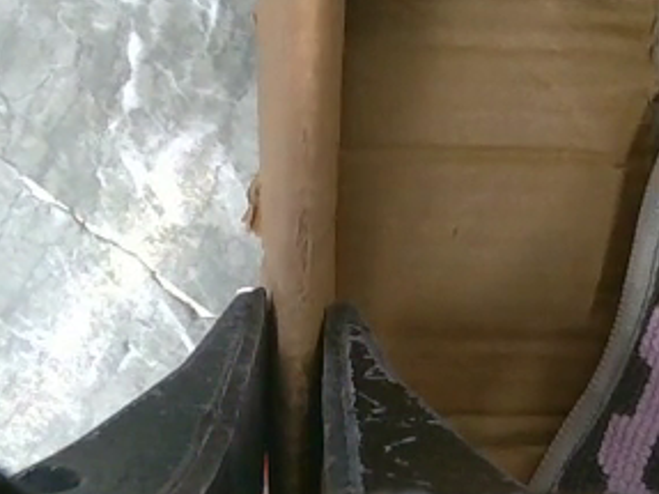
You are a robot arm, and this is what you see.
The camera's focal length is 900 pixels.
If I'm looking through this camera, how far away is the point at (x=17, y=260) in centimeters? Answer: Estimated at 21.9 cm.
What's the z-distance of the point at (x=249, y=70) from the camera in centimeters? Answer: Roughly 21.3 cm from the viewpoint.
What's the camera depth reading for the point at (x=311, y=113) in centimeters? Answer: The depth is 11.9 cm.
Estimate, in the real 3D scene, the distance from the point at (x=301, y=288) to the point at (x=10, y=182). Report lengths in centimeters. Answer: About 12.1 cm apart.
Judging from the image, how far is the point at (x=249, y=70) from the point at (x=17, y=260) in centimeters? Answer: Around 7.3 cm, point to point.
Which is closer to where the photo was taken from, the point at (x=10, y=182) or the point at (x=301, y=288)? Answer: The point at (x=301, y=288) is closest.
